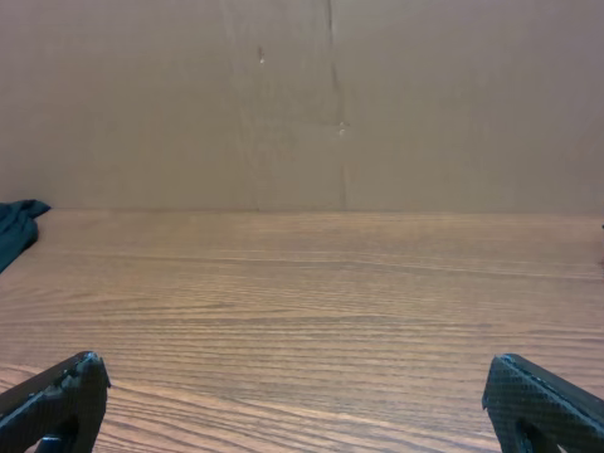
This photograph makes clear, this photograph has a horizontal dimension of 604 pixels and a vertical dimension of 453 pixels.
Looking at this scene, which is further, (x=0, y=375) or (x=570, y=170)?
(x=570, y=170)

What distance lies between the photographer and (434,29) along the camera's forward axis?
1.631ft

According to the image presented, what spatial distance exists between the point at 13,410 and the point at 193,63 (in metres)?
0.591

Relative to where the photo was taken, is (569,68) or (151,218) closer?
(569,68)

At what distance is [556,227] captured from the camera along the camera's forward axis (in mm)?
534

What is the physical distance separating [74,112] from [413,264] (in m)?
0.589

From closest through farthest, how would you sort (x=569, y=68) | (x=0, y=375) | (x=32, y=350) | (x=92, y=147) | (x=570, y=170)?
(x=0, y=375) < (x=32, y=350) < (x=569, y=68) < (x=570, y=170) < (x=92, y=147)

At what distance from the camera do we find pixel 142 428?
311 mm

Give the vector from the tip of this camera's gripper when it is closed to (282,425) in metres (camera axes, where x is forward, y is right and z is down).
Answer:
(0.208, -0.013, 0.114)

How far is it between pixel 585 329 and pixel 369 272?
212mm

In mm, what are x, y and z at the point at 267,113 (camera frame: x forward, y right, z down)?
(597, -51, -165)

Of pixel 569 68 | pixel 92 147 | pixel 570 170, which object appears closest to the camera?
pixel 569 68

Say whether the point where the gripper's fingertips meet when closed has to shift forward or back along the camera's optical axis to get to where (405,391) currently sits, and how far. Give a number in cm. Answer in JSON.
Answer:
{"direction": "forward", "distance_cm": 22.6}

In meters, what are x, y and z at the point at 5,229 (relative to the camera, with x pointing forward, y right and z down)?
(0.697, -0.516, 0.005)

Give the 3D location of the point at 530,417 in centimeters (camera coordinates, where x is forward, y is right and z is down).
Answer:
(7.9, 4.4, 3.7)

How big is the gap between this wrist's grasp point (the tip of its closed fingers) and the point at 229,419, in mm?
250

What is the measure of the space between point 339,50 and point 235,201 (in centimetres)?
29.0

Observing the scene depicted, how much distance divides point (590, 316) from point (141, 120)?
64.0 cm

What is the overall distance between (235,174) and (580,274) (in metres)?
0.480

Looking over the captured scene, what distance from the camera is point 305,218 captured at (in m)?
0.637

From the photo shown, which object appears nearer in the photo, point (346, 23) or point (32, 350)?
point (32, 350)

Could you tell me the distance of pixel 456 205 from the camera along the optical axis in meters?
0.600

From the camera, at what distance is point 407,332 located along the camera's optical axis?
1.248 ft

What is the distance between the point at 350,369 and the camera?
0.347m

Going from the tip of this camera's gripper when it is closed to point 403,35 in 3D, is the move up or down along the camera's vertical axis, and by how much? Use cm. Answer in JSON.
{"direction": "up", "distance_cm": 27.3}

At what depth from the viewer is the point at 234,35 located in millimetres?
551

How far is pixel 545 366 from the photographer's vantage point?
32.9cm
